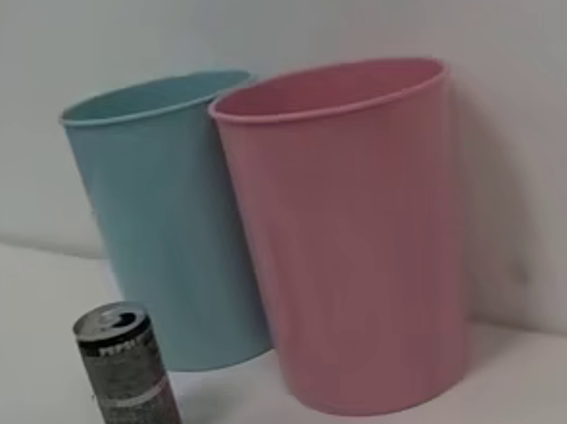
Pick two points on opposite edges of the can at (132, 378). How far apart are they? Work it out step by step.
Actual size ≈ 5.1 cm
Endpoints: (92, 392), (163, 368)
Size in pixels = sqrt((163 - 92)^2 + (392 - 368)^2) = 75 px
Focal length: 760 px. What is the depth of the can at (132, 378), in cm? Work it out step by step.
Distance = focal length * actual size / size in pixels = 760 * 5.1 / 75 = 51.7 cm
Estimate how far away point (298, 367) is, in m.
0.55
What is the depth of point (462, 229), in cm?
59.9
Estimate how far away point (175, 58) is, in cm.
70.8
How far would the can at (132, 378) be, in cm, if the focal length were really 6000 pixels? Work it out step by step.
Distance = focal length * actual size / size in pixels = 6000 * 5.1 / 75 = 408.0 cm
